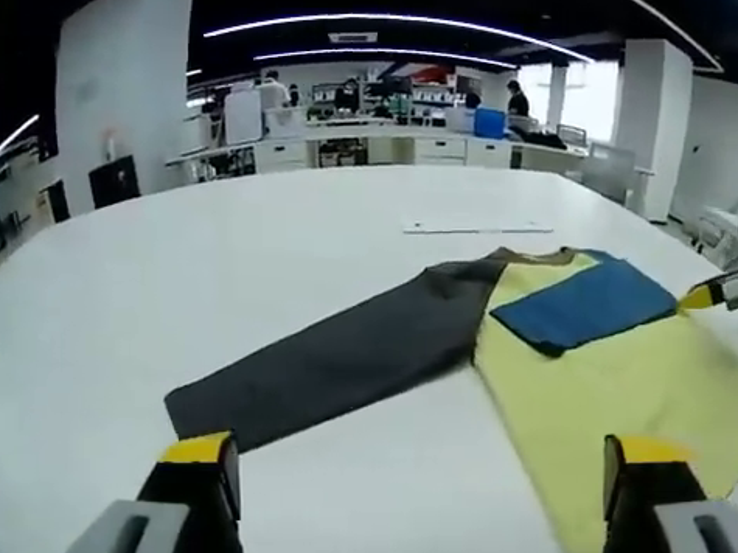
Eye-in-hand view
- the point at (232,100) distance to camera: 2005 millimeters
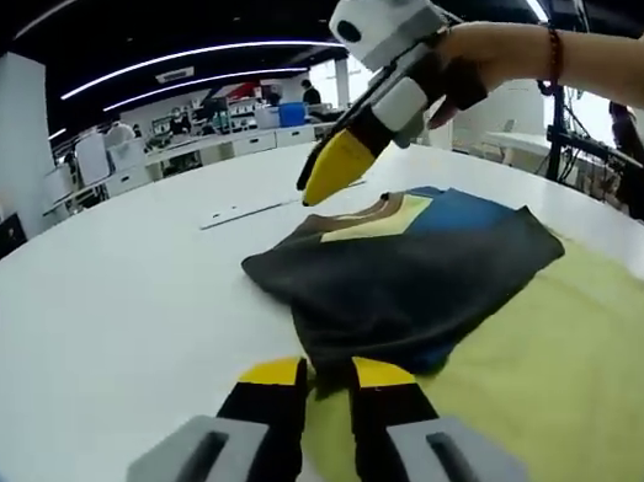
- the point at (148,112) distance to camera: 4503 millimeters
